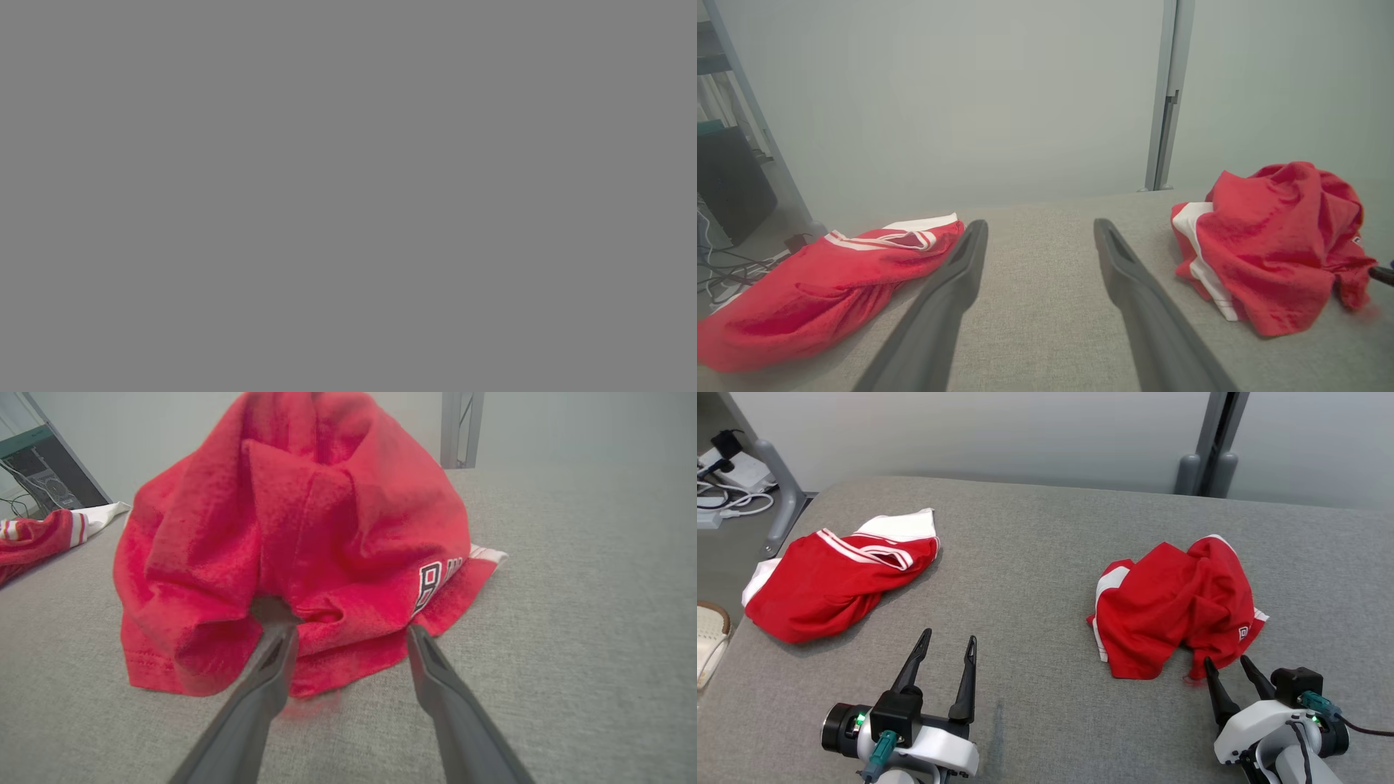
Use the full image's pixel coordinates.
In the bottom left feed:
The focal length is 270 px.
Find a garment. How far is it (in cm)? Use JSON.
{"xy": [305, 517], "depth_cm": 9.9}
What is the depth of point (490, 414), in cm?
48.3
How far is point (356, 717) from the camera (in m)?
0.110
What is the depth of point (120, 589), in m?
0.131
